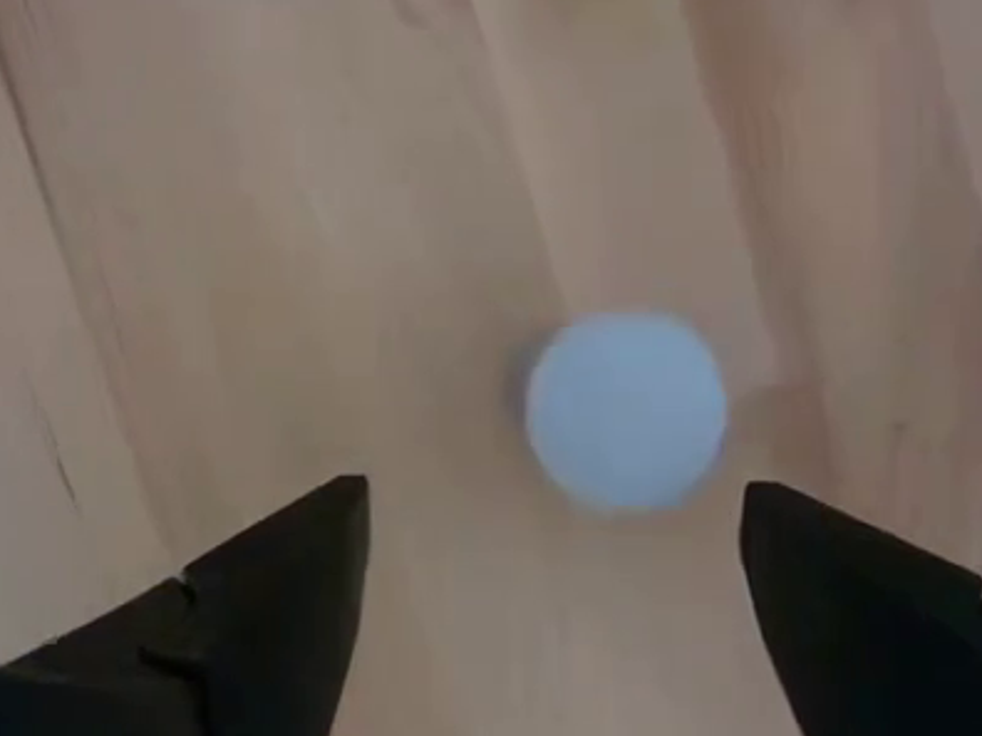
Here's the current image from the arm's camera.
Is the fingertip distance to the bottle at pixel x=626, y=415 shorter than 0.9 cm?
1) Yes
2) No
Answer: 2)
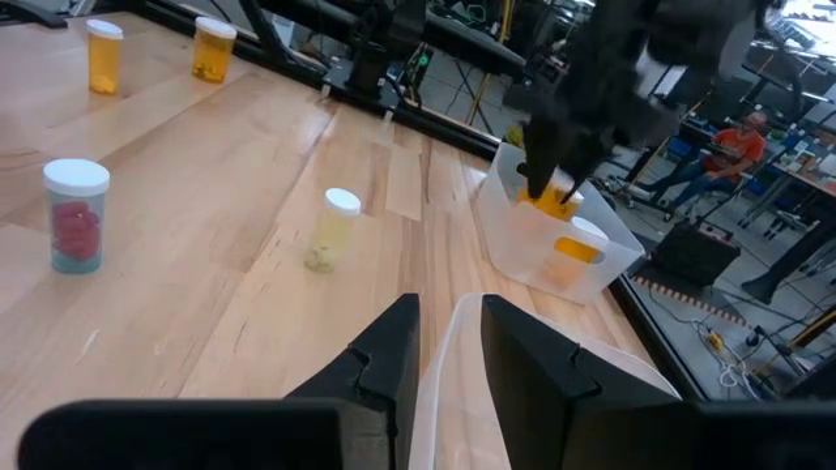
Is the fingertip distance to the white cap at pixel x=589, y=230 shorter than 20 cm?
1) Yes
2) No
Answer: 2)
